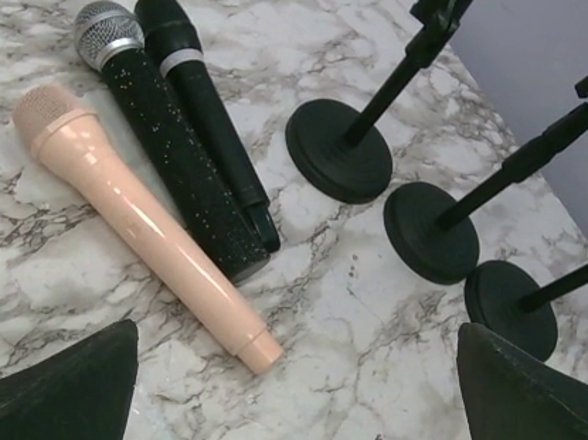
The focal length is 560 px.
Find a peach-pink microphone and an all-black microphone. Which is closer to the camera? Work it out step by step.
Peach-pink microphone: pixel (60, 130), depth ≈ 34.2 cm
All-black microphone: pixel (170, 36), depth ≈ 43.7 cm
Comparison: 34.2 < 43.7
Answer: peach-pink microphone
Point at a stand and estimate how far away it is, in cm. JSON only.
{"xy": [335, 142], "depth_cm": 51.0}
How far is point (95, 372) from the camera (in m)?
0.120
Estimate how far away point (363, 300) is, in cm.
46.6
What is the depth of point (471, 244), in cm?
55.3
